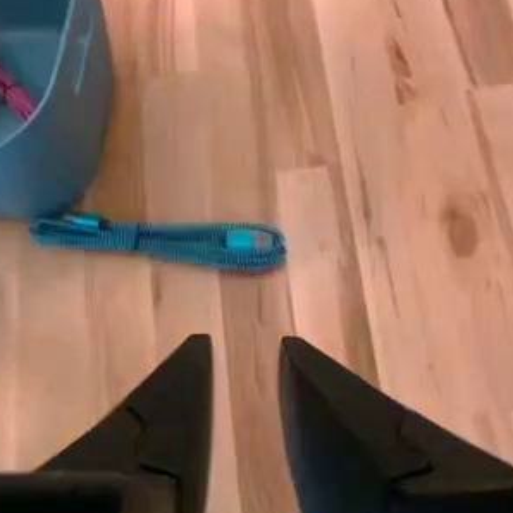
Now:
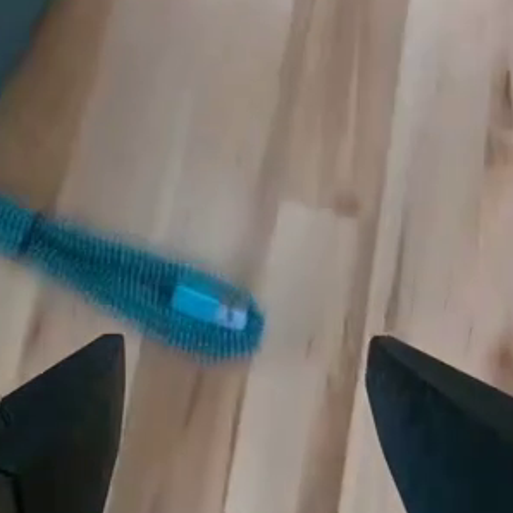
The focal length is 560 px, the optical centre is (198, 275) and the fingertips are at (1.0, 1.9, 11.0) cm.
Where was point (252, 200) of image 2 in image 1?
[257, 178]
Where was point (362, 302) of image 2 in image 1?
[345, 211]
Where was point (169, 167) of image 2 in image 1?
[203, 175]
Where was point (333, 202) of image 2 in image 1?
[307, 161]
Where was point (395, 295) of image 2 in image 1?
[365, 199]
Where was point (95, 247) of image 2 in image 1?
[175, 230]
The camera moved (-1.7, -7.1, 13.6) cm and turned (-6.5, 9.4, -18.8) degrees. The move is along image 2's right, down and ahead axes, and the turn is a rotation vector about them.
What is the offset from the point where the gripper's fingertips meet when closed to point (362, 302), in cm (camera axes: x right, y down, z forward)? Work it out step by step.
Same point in image 1: (345, 211)
Lens distortion: small
Without the rotation = (345, 211) rotated by (6.5, -9.4, 18.8) degrees = (276, 185)
Disparity in y = 185 - 302 = -117 px
Pixels from centre = 185 - 275 = -90 px
Depth = (focal length · move down - pixels from centre · move ahead) / disparity = (560 · (-7.1) - (-90) · 13.6) / (-117) = (-3976 - (-1224)) / (-117) = -2752 / (-117) = 23.5 cm
Right of the camera = (x - centre x) · depth / focal length = (362 - 198) · 23.5 / 560 = 6.9 cm
Down from the camera = (y - centre y) · depth / focal length = (302 - 275) · 23.5 / 560 = 1.1 cm
From the fingertips = (right, down, depth) - fingertips = (6.9, 1.1, 23.5) - (1.0, 1.9, 11.0) = (5.9, -0.8, 12.5) cm
If I closed now, would that point be between the fingertips? no
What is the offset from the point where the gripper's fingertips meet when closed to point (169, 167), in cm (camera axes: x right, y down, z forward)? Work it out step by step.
Same point in image 1: (203, 175)
Lens distortion: small
Without the rotation = (203, 175) rotated by (6.5, -9.4, 18.8) degrees = (155, 100)
Disparity in y = 100 - 167 = -67 px
Pixels from centre = 100 - 275 = -175 px
Depth = (focal length · move down - pixels from centre · move ahead) / disparity = (560 · (-7.1) - (-175) · 13.6) / (-67) = (-3976 - (-2380)) / (-67) = -1596 / (-67) = 23.8 cm
Right of the camera = (x - centre x) · depth / focal length = (169 - 198) · 23.8 / 560 = -1.2 cm
Down from the camera = (y - centre y) · depth / focal length = (167 - 275) · 23.8 / 560 = -4.6 cm
From the fingertips = (right, down, depth) - fingertips = (-1.2, -4.6, 23.8) - (1.0, 1.9, 11.0) = (-2.2, -6.5, 12.8) cm
If I closed now, would that point be between the fingertips? no
